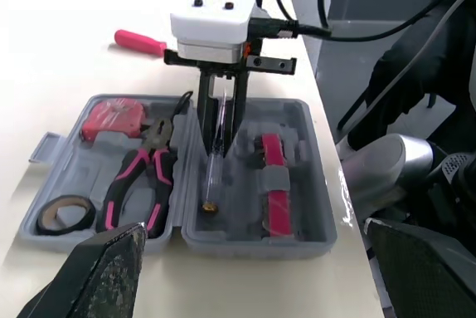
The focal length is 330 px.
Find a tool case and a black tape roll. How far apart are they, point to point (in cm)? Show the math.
Tool case: pixel (85, 166), depth ≈ 31.1 cm
Black tape roll: pixel (48, 213), depth ≈ 26.5 cm
Difference across the image ≈ 4.5 cm
Depth difference = 31.1 - 26.5 = 4.6 cm
Distance = sqrt(difference across the image^2 + depth difference^2) = sqrt(4.5^2 + 4.6^2) = 6.4 cm
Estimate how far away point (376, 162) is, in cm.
45.4
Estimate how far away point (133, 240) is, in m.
0.090
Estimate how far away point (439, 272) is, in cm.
6.8
